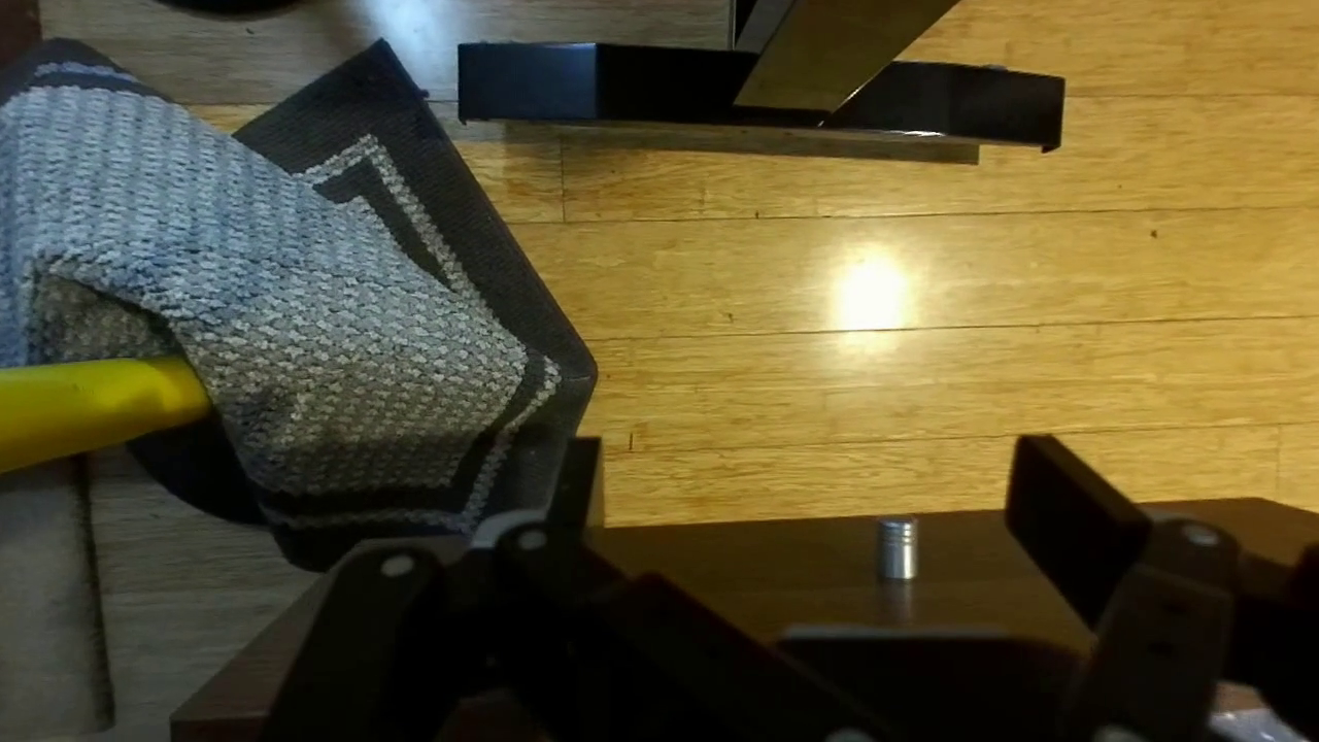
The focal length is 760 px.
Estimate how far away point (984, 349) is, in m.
0.912
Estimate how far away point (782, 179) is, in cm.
88.1
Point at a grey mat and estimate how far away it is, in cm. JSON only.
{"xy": [340, 340], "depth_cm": 72.8}
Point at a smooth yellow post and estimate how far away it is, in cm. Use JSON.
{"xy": [93, 407], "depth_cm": 54.5}
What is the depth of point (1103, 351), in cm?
92.4
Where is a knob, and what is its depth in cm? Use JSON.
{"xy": [899, 548], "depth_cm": 21.7}
